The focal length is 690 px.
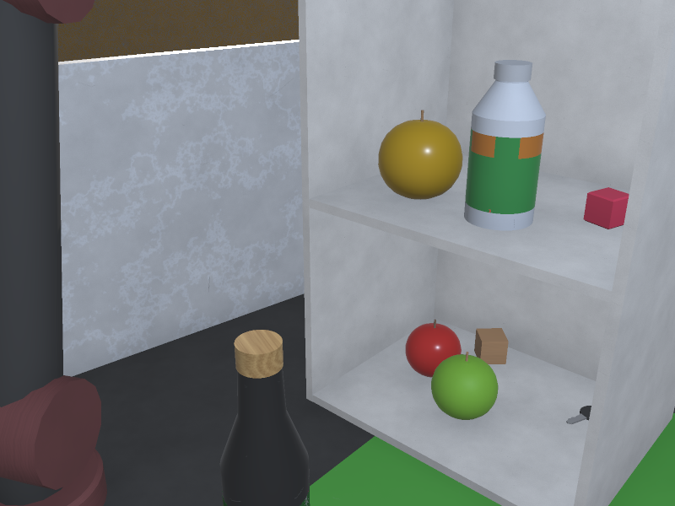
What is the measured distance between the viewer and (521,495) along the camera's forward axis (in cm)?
61.9

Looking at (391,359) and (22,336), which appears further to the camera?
(391,359)

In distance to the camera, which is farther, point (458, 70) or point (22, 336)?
point (458, 70)

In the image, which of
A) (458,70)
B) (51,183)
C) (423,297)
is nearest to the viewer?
(51,183)

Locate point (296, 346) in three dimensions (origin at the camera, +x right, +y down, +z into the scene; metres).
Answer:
(-0.051, 0.117, 0.872)

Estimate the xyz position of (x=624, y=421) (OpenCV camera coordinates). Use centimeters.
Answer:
(24.1, 14.1, 58.1)

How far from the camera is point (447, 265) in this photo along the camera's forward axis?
2.871ft

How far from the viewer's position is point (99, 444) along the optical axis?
2.294ft

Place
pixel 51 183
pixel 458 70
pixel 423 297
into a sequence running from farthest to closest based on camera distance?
pixel 423 297
pixel 458 70
pixel 51 183

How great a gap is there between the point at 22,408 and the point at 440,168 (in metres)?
0.400

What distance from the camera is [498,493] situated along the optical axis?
24.46 inches

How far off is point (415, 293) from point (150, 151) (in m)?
0.360

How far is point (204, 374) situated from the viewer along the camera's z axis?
0.815 metres

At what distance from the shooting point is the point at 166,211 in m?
0.828

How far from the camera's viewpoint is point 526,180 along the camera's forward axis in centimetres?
57.8

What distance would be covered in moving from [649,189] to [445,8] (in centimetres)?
37.7

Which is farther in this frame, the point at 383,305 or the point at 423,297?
the point at 423,297

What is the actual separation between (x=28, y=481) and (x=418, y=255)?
0.487 metres

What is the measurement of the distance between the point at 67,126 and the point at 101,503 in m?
0.377

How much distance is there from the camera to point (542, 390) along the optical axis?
0.767 meters

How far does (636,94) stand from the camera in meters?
0.660

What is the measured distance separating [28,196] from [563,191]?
1.594 feet

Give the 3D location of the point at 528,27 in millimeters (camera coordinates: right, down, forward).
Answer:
(196, -231, 712)
